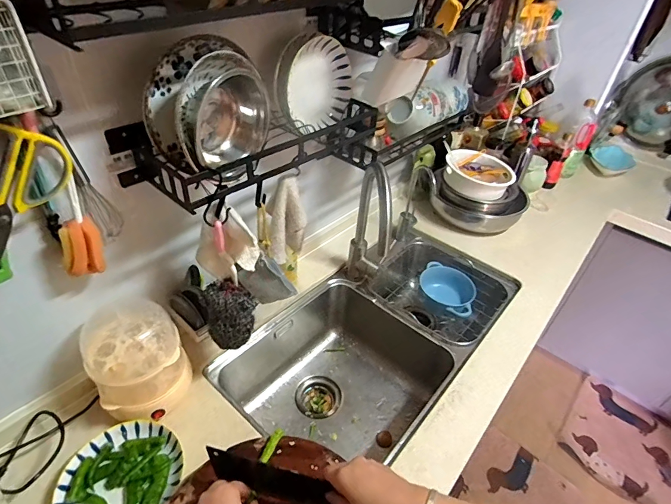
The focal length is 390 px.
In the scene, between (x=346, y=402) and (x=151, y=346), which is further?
(x=346, y=402)

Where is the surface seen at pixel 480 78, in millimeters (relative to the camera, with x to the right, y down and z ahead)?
(427, -509, 1138)

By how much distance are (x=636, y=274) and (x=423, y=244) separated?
0.888 m

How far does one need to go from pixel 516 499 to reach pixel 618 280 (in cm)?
88.8

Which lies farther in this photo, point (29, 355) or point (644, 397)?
point (644, 397)

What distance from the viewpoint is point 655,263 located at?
1.336 meters

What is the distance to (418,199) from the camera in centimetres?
131.2

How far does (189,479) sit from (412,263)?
812mm

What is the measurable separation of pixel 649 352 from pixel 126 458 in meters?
1.810

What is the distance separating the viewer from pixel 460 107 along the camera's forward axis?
106.5 centimetres

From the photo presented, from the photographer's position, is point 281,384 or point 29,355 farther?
point 281,384

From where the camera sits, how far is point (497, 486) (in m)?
1.379

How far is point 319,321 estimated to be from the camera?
1.078 meters

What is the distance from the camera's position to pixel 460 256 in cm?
110.5

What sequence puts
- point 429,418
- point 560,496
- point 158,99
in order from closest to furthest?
point 158,99 < point 429,418 < point 560,496

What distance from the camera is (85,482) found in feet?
1.916

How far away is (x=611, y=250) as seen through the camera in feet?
4.658

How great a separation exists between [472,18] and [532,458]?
1493mm

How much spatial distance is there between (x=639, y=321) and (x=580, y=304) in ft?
0.667

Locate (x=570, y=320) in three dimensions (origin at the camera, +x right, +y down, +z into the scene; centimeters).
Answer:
(102.0, 29.9, 167.4)

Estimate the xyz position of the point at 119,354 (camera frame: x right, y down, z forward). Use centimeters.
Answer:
(-35.8, 17.0, 65.0)

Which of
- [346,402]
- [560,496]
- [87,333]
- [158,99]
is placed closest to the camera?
[158,99]

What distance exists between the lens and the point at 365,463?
0.468 metres
